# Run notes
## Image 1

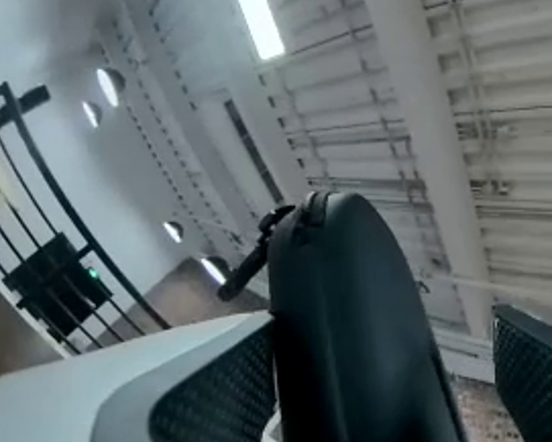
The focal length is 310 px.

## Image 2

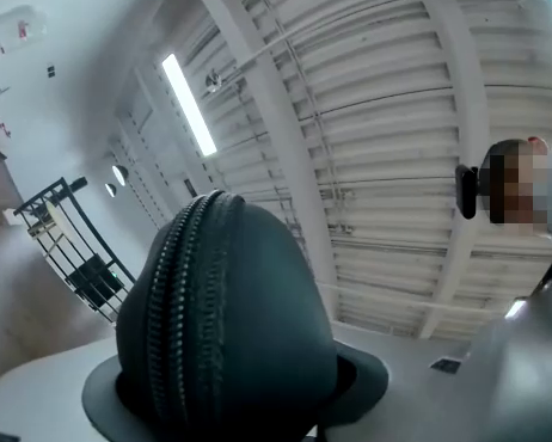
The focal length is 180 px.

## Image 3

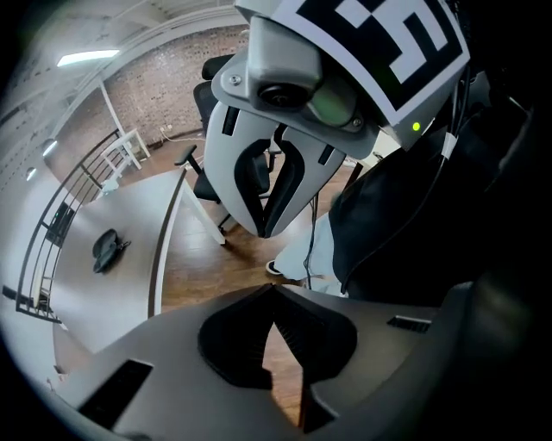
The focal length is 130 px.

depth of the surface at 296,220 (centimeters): 123
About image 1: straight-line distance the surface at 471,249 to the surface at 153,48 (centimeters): 477
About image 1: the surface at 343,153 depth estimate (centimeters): 286
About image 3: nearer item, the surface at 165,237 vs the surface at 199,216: surface at 165,237
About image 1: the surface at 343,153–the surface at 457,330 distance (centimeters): 258
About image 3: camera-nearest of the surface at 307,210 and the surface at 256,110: surface at 256,110
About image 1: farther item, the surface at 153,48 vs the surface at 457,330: surface at 153,48
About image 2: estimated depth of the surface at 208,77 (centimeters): 132
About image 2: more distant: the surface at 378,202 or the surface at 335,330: surface at 335,330
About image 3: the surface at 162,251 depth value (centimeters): 33
